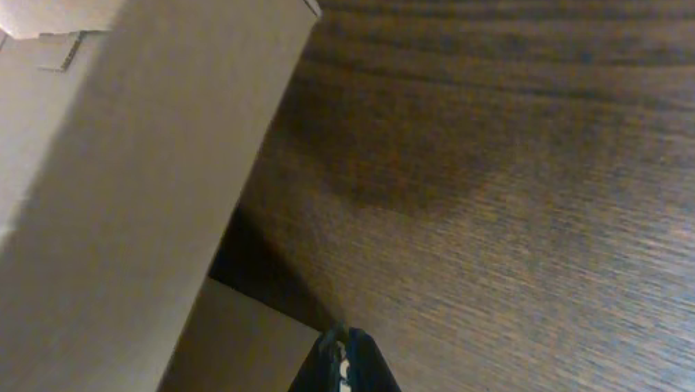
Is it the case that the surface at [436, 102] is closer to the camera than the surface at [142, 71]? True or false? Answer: False
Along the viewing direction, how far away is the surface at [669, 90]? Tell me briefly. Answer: Estimated at 0.077 m.
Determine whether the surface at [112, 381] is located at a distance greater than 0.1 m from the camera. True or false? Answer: False
